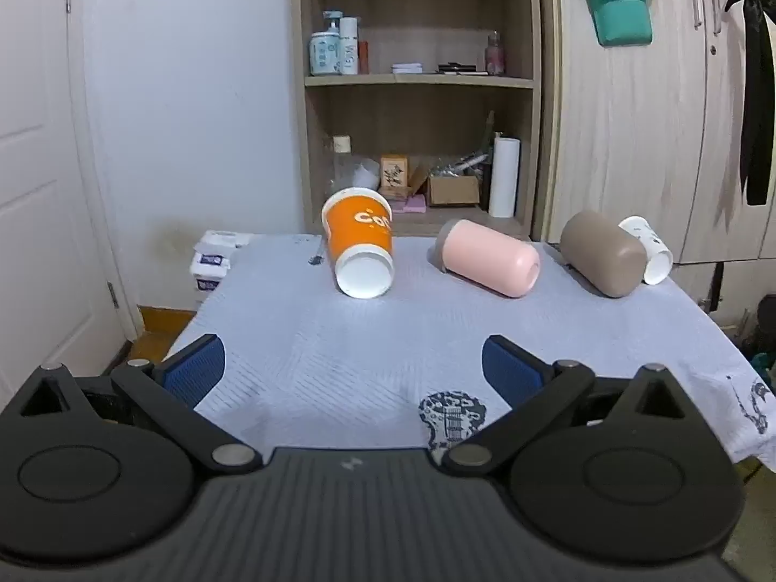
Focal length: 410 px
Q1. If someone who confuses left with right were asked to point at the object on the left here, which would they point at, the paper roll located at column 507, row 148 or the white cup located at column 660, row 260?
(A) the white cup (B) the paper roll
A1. A

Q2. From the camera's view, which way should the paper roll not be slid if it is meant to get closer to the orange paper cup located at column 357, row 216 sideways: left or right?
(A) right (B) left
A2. A

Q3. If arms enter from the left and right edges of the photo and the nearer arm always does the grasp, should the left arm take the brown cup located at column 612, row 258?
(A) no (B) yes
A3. A

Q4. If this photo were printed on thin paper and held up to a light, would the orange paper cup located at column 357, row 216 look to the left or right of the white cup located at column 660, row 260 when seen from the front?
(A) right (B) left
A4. B

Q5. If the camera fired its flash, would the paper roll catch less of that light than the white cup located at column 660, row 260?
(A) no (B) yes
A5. B

